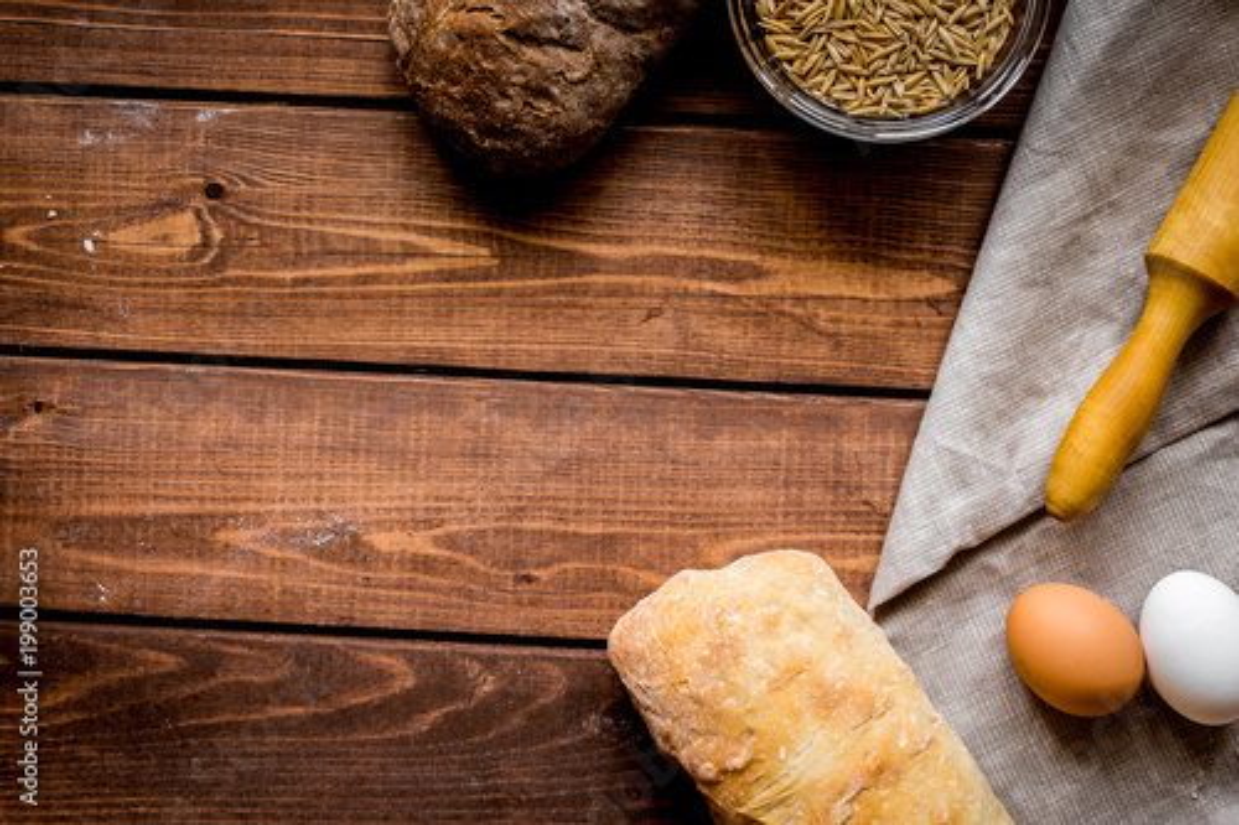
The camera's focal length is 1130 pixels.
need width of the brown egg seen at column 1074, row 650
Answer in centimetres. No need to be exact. 4 centimetres.
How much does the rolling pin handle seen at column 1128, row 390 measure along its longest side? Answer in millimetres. 104 millimetres.
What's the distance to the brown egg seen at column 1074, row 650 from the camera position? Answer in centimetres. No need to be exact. 42 centimetres.
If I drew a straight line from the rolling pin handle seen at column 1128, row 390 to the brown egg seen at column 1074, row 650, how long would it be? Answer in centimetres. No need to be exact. 10 centimetres.
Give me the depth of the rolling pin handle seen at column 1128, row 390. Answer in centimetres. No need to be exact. 42 centimetres.
